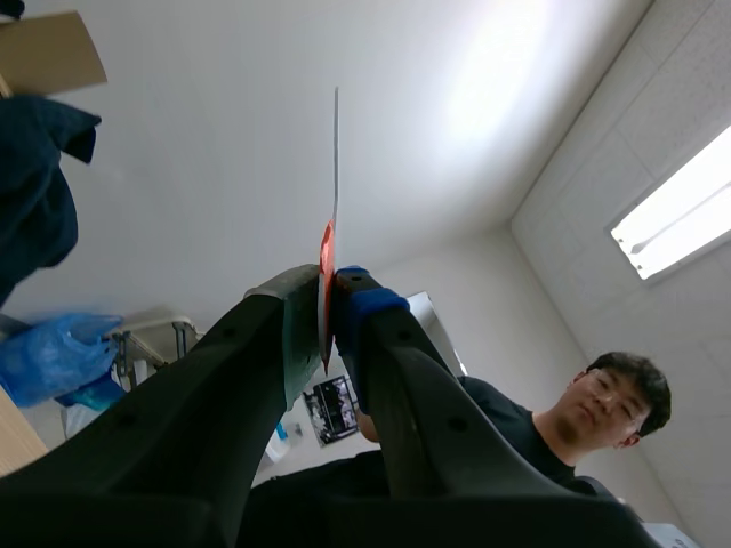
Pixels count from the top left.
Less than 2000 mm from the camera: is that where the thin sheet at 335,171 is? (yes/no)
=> yes
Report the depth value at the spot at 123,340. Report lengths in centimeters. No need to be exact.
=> Its depth is about 183 cm.
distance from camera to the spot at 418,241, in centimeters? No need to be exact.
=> I'd estimate 236 cm.
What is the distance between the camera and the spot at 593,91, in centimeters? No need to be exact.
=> About 168 cm.
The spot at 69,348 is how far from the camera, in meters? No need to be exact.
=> I'd say 1.61 m.
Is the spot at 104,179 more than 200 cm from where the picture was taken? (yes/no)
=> no
